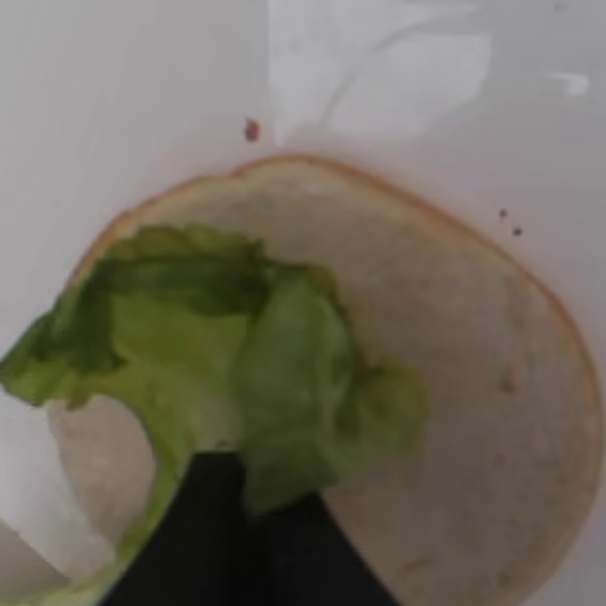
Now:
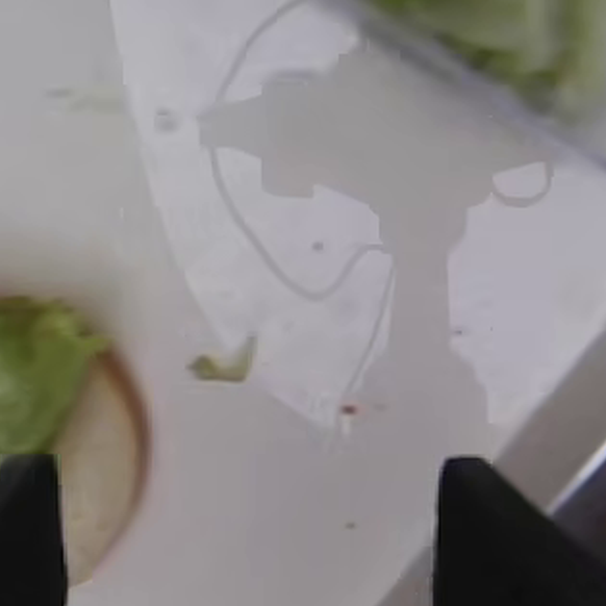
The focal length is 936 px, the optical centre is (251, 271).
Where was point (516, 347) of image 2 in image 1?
out of view
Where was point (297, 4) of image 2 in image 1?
out of view
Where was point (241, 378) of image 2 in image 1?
out of view
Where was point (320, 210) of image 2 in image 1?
out of view
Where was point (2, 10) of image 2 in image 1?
out of view
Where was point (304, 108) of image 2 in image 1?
out of view
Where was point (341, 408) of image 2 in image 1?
out of view
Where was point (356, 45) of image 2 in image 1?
out of view
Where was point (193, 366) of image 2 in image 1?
out of view
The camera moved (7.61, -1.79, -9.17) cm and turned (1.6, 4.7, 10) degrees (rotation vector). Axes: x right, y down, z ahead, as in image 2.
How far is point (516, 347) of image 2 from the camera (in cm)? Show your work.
Match in image 1: out of view, so can't triangulate
Estimated depth ≈ 23.0 cm
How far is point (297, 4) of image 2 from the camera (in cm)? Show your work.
Match in image 1: out of view, so can't triangulate
Estimated depth ≈ 21.2 cm
